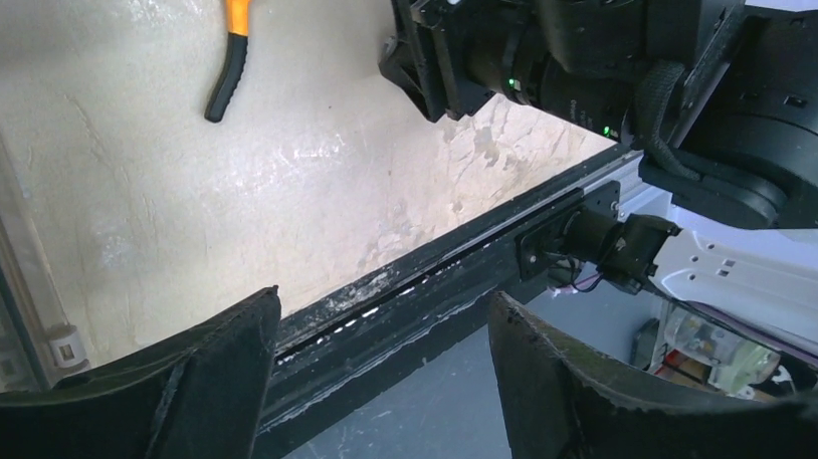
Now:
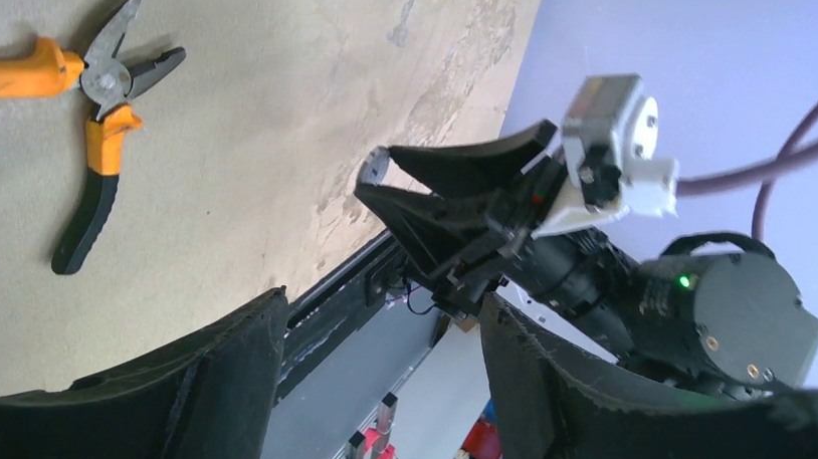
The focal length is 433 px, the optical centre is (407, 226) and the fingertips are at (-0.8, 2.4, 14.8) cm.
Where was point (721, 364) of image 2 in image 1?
out of view
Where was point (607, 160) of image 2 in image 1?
out of view
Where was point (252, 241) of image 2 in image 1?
[377, 152]
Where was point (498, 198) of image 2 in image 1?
out of view
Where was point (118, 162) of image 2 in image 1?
[245, 25]
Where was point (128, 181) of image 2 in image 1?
[258, 56]
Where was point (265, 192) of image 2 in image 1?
[386, 100]
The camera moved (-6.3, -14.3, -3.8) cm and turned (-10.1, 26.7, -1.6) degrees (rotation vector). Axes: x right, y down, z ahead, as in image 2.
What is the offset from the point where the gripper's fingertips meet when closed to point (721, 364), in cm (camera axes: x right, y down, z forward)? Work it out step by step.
In image 1: out of view, so can't triangulate
Depth by eye ≈ 17.9 cm
Right of the camera ≈ 13.1 cm
Down from the camera ≈ 5.8 cm
Offset = (right, down, depth) - fingertips = (13.1, 5.8, 17.9) - (-0.8, 2.4, 14.8) = (13.9, 3.4, 3.1) cm
Between the fingers? no
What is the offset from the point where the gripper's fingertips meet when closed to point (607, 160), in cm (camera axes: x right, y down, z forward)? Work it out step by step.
In image 1: out of view, so can't triangulate
Depth by eye ≈ 17.2 cm
Right of the camera = (x - centre x) * depth / focal length = (607 - 407) * 17.2 / 433 = 7.9 cm
Down from the camera = (y - centre y) * depth / focal length = (160 - 226) * 17.2 / 433 = -2.6 cm
Offset = (right, down, depth) - fingertips = (7.9, -2.6, 17.2) - (-0.8, 2.4, 14.8) = (8.7, -5.0, 2.4) cm
Between the fingers? no
